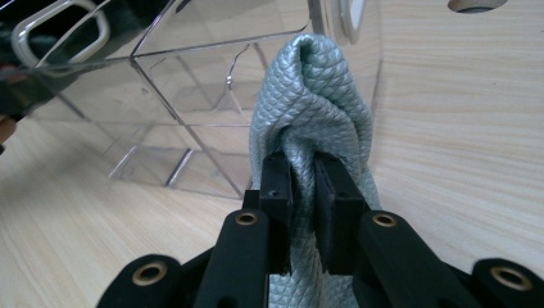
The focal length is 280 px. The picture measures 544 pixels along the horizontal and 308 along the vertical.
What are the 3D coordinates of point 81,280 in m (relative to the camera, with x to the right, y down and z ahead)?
(-0.142, 0.095, 0.207)

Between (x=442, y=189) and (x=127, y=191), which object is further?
(x=127, y=191)

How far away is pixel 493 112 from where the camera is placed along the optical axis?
7.50 inches

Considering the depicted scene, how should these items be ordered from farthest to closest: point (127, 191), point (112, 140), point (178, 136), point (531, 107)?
point (112, 140)
point (178, 136)
point (127, 191)
point (531, 107)

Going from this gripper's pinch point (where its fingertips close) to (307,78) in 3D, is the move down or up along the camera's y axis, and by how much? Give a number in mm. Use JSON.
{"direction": "up", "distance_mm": 29}

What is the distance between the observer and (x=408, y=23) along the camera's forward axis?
0.293 meters

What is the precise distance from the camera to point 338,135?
9.3cm

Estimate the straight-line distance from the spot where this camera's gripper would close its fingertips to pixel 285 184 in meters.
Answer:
0.035

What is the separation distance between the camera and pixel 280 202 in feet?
0.233

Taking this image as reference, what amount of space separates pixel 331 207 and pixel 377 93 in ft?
0.643

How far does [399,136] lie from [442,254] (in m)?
0.087

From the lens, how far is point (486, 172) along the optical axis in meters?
0.165

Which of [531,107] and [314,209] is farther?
[531,107]

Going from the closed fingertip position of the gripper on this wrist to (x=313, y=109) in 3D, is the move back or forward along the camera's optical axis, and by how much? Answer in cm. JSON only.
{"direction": "back", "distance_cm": 2.7}

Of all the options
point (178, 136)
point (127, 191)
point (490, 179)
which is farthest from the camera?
point (178, 136)

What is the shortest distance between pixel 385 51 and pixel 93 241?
0.315m

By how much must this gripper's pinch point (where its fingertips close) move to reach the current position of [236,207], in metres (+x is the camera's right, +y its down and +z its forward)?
(-0.035, 0.033, 0.094)

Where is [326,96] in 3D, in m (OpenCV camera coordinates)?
(0.017, -0.018, 0.087)

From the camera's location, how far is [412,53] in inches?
10.20

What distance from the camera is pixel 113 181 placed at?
27.4 centimetres

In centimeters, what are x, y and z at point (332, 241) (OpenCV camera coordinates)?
(1.6, 2.3, 7.2)

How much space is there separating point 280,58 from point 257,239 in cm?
5.2

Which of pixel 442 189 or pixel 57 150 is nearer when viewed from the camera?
pixel 442 189

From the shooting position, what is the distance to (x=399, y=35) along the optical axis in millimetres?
285

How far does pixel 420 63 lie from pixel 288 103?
0.216m

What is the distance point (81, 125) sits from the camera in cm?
37.8

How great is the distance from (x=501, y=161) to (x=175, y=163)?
0.248 metres
